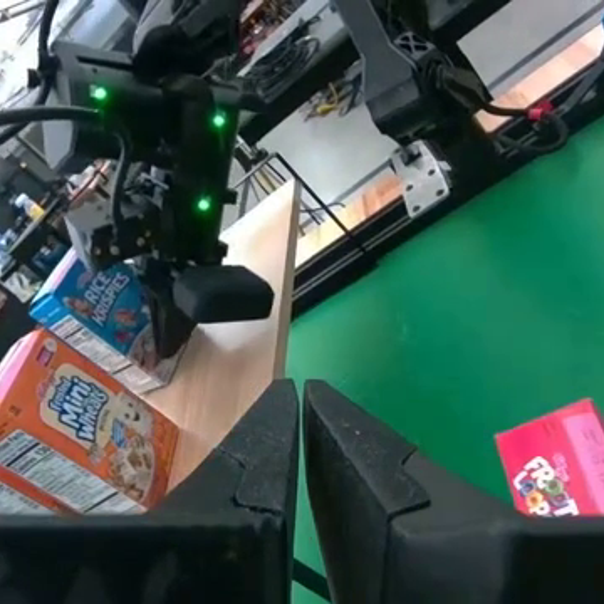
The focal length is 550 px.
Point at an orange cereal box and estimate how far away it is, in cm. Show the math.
Location: (61, 426)
Edges: (44, 492), (112, 378)
Apparent size = sqrt((112 - 44)^2 + (492 - 378)^2) = 133 px
Actual size: about 8.0 cm
Depth = focal length * actual size / apparent size = 550 * 8.0 / 133 = 33.1 cm
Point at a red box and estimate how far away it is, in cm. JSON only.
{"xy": [574, 477], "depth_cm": 20.1}
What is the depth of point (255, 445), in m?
0.076
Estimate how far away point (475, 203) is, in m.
0.570
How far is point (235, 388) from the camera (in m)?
0.375
